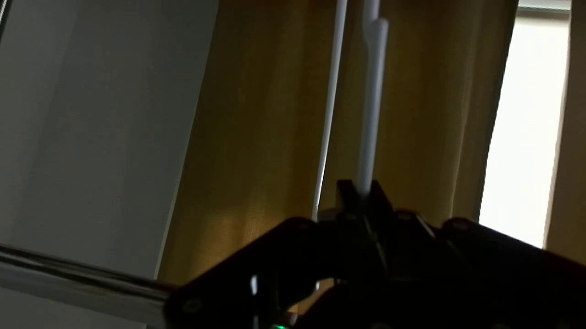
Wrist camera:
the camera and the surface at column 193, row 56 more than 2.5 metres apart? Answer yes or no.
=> No.
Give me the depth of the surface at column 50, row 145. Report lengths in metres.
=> About 1.34 metres.
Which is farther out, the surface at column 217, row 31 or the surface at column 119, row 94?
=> The surface at column 119, row 94.
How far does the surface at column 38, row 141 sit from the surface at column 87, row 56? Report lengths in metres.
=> About 0.39 metres.
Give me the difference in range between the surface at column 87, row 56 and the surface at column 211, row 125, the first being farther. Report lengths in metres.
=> About 0.28 metres.
